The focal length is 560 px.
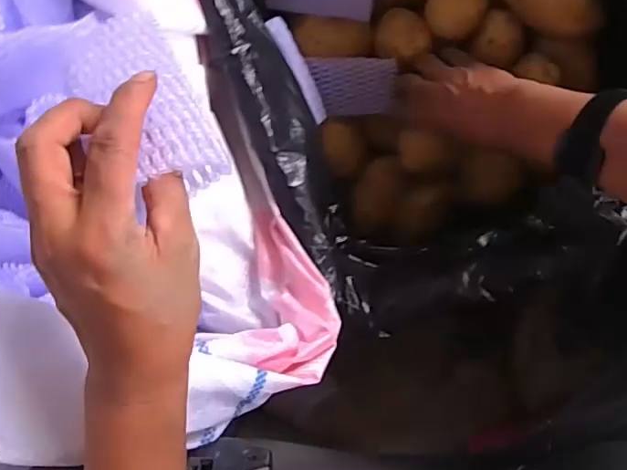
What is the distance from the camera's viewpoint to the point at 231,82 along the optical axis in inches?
15.31

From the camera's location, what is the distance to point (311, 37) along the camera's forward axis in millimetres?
498

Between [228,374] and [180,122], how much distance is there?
16.8 cm

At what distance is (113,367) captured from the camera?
0.22 m

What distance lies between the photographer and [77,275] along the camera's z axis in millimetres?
193

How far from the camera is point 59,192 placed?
19.2 cm

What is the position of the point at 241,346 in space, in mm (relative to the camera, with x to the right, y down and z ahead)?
(-45, 71, 350)

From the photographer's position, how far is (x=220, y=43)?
0.38 m

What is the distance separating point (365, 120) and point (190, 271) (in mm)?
347

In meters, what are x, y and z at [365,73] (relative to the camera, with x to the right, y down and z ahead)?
(0.049, -0.151, 0.509)

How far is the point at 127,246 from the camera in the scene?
19.4cm

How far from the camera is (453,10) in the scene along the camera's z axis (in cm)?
47.5

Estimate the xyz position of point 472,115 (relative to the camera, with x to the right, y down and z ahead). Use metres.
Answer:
(0.123, -0.091, 0.414)

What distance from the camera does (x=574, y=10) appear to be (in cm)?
40.8

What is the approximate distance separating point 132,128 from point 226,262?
0.21 m

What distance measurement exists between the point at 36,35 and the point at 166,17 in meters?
0.09
